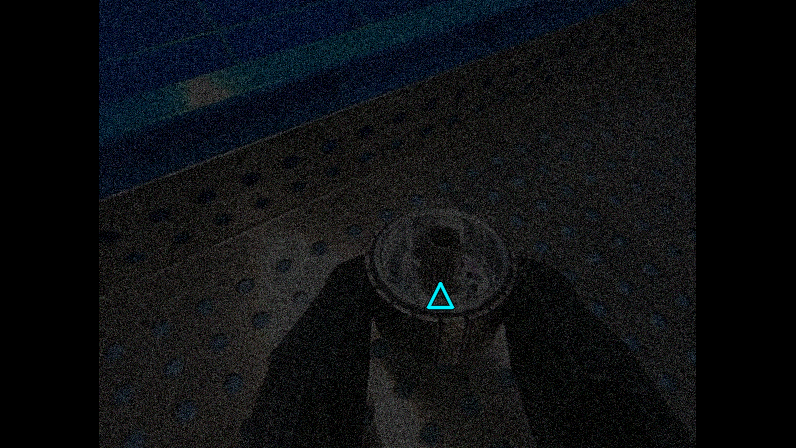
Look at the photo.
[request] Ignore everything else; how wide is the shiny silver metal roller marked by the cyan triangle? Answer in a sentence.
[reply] The width across the shiny silver metal roller marked by the cyan triangle works out to 1.2in.
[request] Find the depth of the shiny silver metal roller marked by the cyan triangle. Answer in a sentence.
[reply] The shiny silver metal roller marked by the cyan triangle sits 3.4in from the camera.
